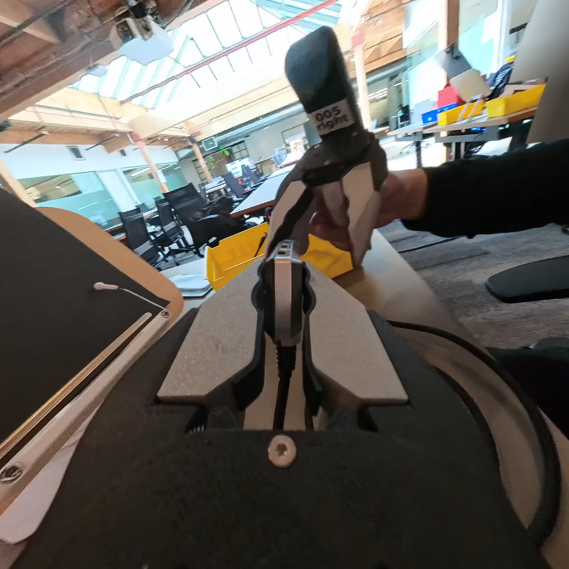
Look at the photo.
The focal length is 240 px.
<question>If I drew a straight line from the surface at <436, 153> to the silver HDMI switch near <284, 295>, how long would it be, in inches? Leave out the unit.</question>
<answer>217.2</answer>
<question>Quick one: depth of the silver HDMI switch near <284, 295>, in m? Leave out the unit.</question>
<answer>0.109</answer>
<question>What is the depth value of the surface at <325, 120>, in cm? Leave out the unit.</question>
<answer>23.2</answer>
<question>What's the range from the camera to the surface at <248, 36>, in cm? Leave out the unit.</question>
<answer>487.4</answer>
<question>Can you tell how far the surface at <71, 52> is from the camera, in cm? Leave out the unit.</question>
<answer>329.5</answer>
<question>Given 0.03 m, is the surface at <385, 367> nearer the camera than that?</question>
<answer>no</answer>
